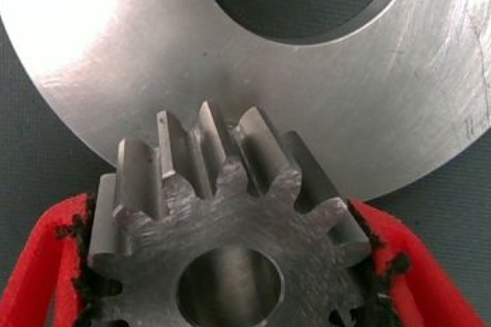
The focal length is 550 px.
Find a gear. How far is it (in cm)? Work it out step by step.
Location: (230, 243)
Edge pixels: (92, 239), (349, 269)
Span in pixels = √((349 - 92)² + (269 - 239)²) = 259 px
Actual span ≈ 3.8 cm
Distance from the camera = focal length × actual span / span in pixels = 550 × 3.8 / 259 = 8.1 cm
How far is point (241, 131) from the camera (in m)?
0.098
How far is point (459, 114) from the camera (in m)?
0.131
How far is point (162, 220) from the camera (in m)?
0.077
